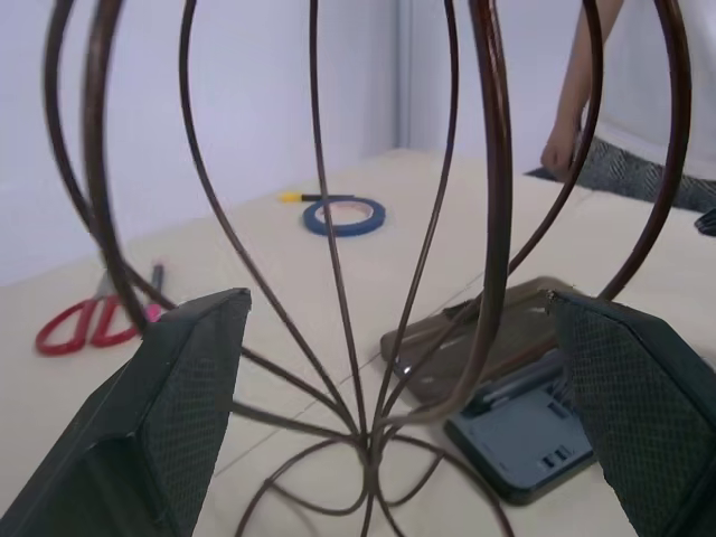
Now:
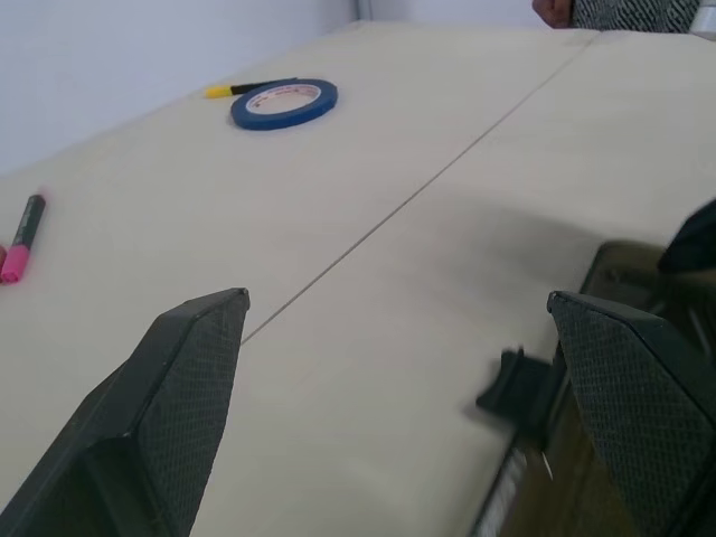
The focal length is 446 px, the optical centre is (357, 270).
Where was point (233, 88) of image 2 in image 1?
[303, 196]
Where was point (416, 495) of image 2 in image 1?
[437, 497]
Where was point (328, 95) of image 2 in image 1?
[379, 215]
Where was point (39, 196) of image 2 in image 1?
[161, 265]
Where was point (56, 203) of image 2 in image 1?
[175, 271]
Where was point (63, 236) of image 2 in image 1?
[180, 299]
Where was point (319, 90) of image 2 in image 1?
[372, 209]
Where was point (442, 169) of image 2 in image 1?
[463, 289]
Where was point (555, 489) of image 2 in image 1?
[520, 503]
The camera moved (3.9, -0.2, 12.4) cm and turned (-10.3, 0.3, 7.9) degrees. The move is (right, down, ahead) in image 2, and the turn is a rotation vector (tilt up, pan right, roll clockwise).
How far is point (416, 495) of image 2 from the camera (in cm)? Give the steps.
In image 1: (437, 497)
Lens distortion: small
Corrected for the turn = (437, 497) rotated by (10.3, -0.3, -7.9) degrees = (452, 392)
Parallax in y = 392 − 495 = -103 px
Pixels from centre = 392 − 270 = 122 px
Depth = (focal length × move down − pixels from centre × move ahead) / parallax = (446 × (-0.2) − 122 × 12.4) / (-103) = (-89.2 − 1512.8) / (-103) = -1602 / (-103) = 15.6 cm
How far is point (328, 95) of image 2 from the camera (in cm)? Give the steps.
In image 1: (379, 215)
Lens distortion: small
Corrected for the turn = (379, 215) rotated by (10.3, -0.3, -7.9) degrees = (364, 129)
Parallax in x = 364 − 328 = 36 px
Pixels from centre = 364 − 357 = 7 px
Depth = (focal length × move right − pixels from centre × move ahead) / parallax = (446 × 3.9 − 7 × 12.4) / 36 = (1739.4 − 86.8) / 36 = 1652.6 / 36 = 45.9 cm
